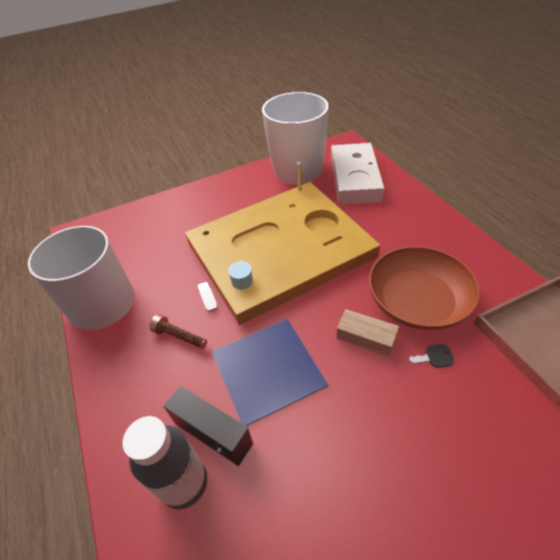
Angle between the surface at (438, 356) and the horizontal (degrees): 0°
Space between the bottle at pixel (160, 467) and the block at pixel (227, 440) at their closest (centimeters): 1.4 centimetres
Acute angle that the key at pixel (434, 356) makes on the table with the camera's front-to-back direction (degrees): 88°
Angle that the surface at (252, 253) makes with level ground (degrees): 1°
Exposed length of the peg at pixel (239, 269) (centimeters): 2.1 centimetres
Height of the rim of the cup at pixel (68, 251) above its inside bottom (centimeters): 8.7 centimetres
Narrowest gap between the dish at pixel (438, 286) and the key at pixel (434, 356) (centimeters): 1.6 centimetres
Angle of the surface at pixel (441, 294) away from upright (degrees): 90°
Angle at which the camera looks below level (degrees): 48°
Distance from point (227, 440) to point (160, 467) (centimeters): 7.1 centimetres
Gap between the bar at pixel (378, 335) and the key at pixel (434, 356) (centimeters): 2.0 centimetres
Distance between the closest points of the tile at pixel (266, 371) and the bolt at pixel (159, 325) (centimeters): 0.8 centimetres
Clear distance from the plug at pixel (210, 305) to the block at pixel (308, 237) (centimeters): 0.7 centimetres
